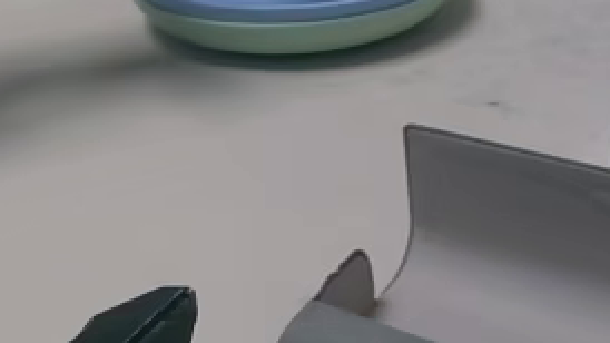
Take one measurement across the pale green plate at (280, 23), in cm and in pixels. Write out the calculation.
Physical size ≈ 14.4 cm
Edge pixels: (160, 29), (431, 16)
Size in the image = sqrt((431 - 160)^2 + (29 - 16)^2) = 271 px
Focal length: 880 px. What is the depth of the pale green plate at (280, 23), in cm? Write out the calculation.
Distance from the camera = focal length * physical size / size in the image = 880 * 14.4 / 271 = 46.8 cm
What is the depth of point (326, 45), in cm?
44.0
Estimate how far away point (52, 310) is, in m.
0.287
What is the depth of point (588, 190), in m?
0.250
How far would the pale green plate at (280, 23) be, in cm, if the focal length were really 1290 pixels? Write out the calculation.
Distance from the camera = focal length * physical size / size in the image = 1290 * 14.4 / 271 = 68.5 cm
